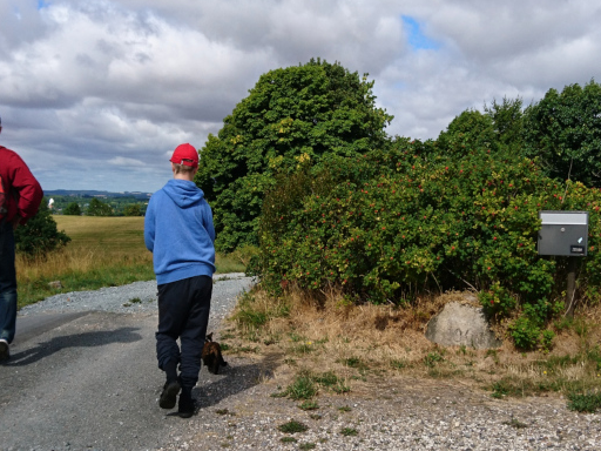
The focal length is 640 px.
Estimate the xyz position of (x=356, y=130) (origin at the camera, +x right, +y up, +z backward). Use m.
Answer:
(2.82, 4.76, -32.64)

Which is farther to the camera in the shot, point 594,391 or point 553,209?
point 553,209

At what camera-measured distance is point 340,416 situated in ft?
17.1

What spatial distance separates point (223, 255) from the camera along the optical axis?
32.3 meters

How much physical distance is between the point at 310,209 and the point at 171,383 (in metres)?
4.44

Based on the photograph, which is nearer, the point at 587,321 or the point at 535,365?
the point at 535,365

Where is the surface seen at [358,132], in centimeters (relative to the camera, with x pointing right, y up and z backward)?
(295, 472, -3282)

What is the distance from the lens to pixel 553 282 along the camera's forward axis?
7.87 m

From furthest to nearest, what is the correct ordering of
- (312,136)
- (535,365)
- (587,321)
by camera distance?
(312,136)
(587,321)
(535,365)

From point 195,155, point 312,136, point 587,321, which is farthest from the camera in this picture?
point 312,136

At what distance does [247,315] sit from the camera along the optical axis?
9.24 meters

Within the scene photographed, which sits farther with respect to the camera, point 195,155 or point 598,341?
point 598,341

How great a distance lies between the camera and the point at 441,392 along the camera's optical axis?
6.09 m

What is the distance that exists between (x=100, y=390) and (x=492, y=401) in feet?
11.7

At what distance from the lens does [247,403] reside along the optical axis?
18.2 feet

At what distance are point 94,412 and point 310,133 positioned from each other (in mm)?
27256

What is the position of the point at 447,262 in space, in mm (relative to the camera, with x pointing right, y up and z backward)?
(1937, -491, -8433)

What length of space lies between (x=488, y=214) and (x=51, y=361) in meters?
5.27

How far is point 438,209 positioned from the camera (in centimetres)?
817

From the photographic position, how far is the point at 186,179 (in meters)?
5.18

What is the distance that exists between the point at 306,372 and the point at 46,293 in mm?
8643

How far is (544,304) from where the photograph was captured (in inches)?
301

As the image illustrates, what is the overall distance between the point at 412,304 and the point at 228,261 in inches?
789
